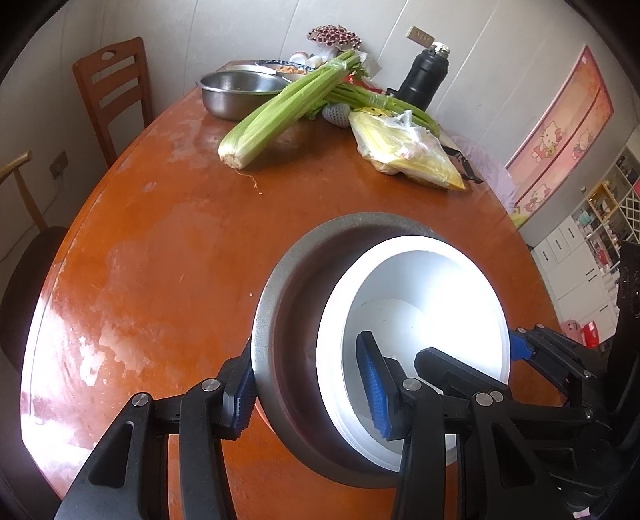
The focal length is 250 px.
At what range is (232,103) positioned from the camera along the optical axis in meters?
0.296

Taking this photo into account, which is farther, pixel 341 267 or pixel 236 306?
pixel 236 306

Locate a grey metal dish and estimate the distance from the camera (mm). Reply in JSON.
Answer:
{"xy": [288, 288], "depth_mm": 107}

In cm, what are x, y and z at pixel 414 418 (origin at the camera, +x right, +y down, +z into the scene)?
(3.0, 4.4, 6.2)

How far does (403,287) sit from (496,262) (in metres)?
0.340

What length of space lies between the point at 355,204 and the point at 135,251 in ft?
0.828

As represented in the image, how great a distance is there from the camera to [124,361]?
133mm

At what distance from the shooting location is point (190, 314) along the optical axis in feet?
0.560

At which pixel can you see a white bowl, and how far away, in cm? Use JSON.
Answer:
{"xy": [432, 288], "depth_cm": 13.3}

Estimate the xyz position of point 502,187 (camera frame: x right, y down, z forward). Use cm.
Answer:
(104.9, -48.7, 103.1)

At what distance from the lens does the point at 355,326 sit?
0.135 m

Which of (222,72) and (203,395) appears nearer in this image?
(203,395)

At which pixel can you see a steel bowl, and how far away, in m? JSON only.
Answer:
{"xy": [236, 92], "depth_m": 0.276}

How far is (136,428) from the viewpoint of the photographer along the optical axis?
5.0cm

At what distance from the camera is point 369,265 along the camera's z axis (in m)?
0.100

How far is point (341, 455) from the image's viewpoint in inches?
3.25

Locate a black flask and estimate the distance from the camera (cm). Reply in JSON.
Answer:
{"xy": [424, 78], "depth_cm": 47.8}

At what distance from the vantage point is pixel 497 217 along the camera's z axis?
462mm

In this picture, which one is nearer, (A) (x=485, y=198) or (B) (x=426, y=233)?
(B) (x=426, y=233)

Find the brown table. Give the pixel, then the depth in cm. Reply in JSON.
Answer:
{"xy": [160, 248], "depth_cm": 19.0}

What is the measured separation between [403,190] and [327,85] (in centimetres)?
21.5

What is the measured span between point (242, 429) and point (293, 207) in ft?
0.752

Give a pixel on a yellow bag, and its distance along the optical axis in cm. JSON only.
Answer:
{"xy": [404, 148], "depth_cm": 31.3}
